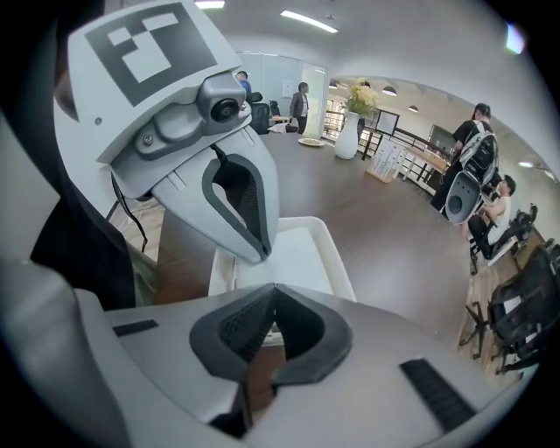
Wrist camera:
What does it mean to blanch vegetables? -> Boil briefly, then chill in ice water.
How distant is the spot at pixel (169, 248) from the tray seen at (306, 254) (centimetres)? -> approximately 23.5 centimeters
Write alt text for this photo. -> Robot-style grippers above a white tray on a dark table in an office-like room.
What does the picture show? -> A fisheye view of grey and white grippers over a dark table with a white tray, a vase of flowers and people in the room beyond.
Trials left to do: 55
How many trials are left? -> 55 trials
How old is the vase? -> Can't tell from the photo.
